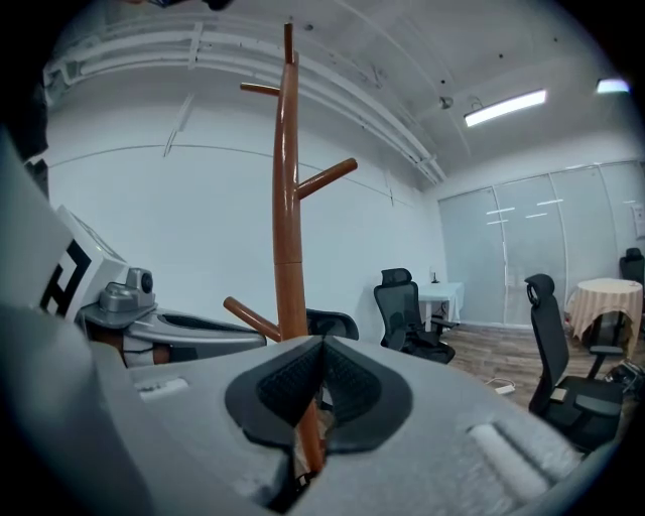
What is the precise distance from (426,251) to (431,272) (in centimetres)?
43.6

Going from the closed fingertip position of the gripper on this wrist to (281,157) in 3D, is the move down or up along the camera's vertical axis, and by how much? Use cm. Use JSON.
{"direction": "up", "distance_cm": 17.3}

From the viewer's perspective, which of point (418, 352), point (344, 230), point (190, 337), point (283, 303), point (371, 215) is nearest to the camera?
point (190, 337)

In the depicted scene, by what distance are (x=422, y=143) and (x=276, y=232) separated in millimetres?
3156

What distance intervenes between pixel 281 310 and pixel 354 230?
141.7cm

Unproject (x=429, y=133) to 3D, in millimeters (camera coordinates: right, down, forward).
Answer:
(1884, -2221, 1928)

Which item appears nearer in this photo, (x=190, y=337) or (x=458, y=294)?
(x=190, y=337)

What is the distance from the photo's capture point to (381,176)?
1.862 meters

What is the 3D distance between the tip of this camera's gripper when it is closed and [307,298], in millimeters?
1106

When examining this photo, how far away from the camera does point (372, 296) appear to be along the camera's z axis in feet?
5.140

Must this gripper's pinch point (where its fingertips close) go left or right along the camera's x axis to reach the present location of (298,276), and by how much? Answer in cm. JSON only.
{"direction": "left", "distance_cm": 2.0}

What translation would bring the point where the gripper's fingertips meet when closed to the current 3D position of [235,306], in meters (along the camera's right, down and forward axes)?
(-0.104, 0.008, 0.064)

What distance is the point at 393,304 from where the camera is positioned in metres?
1.347

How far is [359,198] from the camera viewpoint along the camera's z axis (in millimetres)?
1572

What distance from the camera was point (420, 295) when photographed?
180.1cm

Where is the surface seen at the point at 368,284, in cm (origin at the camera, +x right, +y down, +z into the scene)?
(46.3, 28.2, 154.5)

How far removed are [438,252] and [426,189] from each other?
126.9cm

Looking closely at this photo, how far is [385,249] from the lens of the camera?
1746 mm

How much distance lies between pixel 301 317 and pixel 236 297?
937 millimetres

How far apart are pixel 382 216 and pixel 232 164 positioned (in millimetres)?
1642

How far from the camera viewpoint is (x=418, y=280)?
2188 millimetres

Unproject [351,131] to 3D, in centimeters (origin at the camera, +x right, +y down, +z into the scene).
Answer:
(35.4, -165.9, 164.3)

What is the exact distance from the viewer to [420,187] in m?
2.638

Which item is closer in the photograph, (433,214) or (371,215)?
(371,215)

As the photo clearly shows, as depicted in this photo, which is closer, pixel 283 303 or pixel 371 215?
pixel 283 303

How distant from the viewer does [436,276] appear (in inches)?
98.31

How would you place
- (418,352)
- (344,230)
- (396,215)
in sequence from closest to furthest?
(418,352) → (344,230) → (396,215)
